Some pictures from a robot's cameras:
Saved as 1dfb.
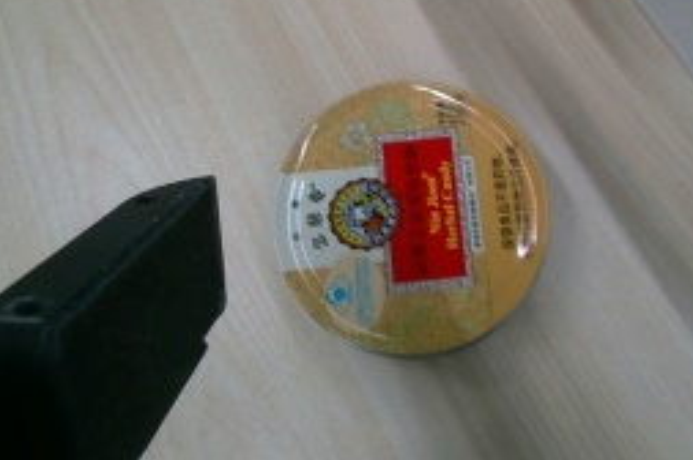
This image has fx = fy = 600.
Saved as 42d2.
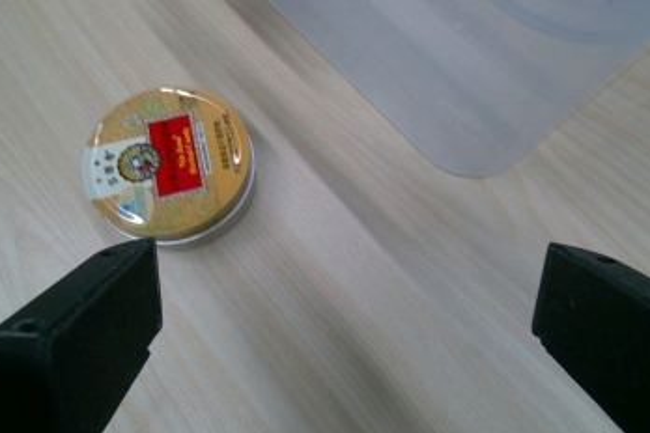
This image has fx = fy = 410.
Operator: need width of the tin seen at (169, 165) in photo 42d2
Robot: 7.0 cm
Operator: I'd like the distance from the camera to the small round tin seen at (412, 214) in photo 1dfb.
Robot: 14.8 cm
